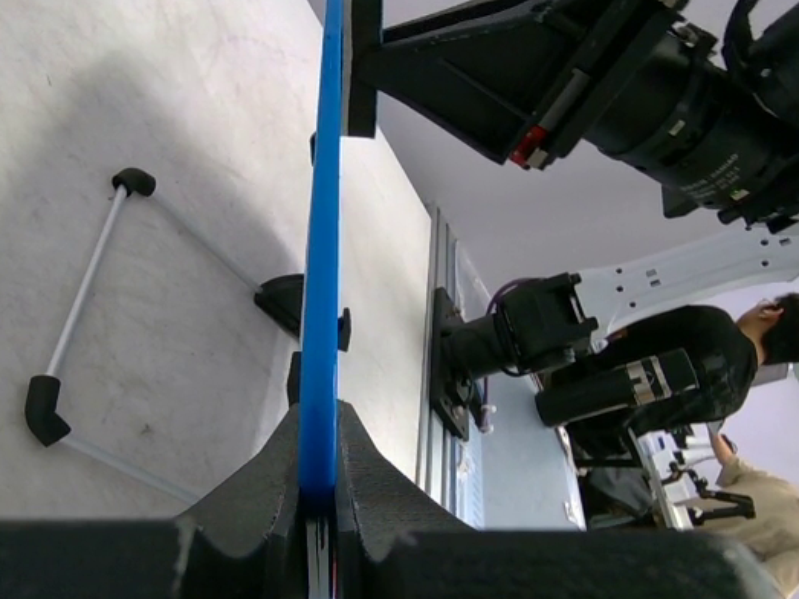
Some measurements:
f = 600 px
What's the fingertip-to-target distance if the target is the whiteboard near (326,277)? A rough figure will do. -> about 5 centimetres
